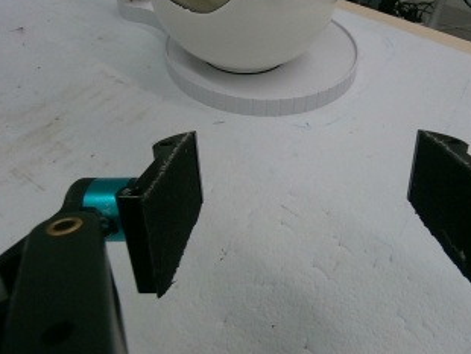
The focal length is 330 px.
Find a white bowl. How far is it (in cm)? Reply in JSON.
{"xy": [246, 29], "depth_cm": 20.1}
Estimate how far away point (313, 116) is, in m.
0.247
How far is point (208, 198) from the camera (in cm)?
19.3
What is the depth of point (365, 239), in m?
0.182
